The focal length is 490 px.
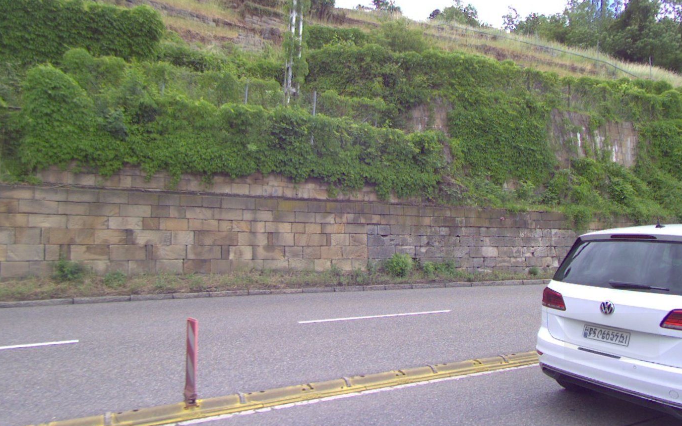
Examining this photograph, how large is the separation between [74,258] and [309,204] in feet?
17.1

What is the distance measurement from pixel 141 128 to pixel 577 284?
9723 millimetres

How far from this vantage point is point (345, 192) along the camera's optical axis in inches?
514

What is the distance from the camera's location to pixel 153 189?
10.3 m

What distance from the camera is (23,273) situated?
9.05 m

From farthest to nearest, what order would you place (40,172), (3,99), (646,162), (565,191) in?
(646,162) > (565,191) > (3,99) > (40,172)

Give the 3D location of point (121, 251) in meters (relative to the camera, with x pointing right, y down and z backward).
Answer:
(-4.45, 0.76, -9.93)

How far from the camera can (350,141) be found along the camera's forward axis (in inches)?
522

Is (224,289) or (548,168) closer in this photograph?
(224,289)

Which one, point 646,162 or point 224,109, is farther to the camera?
point 646,162

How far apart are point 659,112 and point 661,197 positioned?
15.7 ft

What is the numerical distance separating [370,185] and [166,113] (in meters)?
5.52

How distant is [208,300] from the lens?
9029mm

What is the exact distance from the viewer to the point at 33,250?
9.19 metres

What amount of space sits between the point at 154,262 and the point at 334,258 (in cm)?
425

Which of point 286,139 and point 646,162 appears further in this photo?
point 646,162

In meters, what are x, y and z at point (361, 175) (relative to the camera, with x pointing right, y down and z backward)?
(0.57, -0.97, -13.28)

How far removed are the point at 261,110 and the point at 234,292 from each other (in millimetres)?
4184

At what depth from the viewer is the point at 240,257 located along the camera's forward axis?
11116 mm

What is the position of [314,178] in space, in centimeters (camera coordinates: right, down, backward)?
(-69, -86, -1268)

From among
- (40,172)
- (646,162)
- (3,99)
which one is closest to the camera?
(40,172)

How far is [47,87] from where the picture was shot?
956cm

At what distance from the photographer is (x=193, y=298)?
935 centimetres
